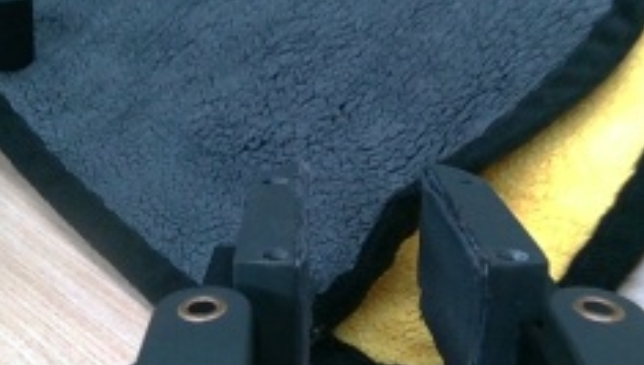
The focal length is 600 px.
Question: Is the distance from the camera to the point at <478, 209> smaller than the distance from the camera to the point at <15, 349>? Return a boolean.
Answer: True

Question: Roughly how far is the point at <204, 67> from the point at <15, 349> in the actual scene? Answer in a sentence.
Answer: A straight line from the point at <204, 67> to the point at <15, 349> would be 3.5 inches long.

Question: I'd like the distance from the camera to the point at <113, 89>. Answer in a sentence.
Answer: Seen from the camera, the point at <113, 89> lies at a depth of 7.1 inches.

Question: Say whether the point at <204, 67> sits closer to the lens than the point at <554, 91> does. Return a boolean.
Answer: False

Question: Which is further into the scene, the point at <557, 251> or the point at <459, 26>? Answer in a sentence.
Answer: Out of the point at <557, 251> and the point at <459, 26>, the one further from the camera is the point at <459, 26>.

